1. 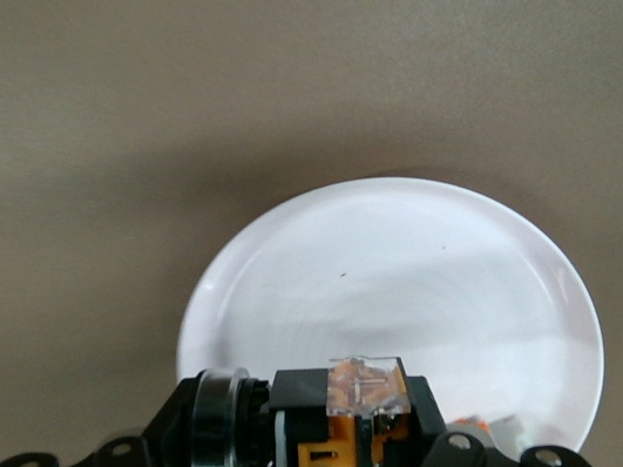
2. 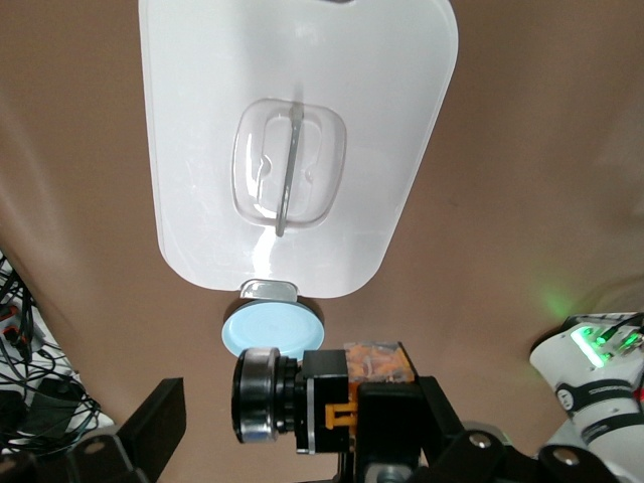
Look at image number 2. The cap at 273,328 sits 0.706 metres from the camera.
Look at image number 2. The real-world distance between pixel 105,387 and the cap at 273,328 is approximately 0.411 metres.
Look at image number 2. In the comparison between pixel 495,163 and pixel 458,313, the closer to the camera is pixel 495,163.
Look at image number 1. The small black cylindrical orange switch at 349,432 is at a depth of 0.124 metres.
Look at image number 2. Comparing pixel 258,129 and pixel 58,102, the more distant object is pixel 58,102.
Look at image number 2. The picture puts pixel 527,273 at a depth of 0.672 metres.
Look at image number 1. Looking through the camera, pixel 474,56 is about 0.176 metres away.
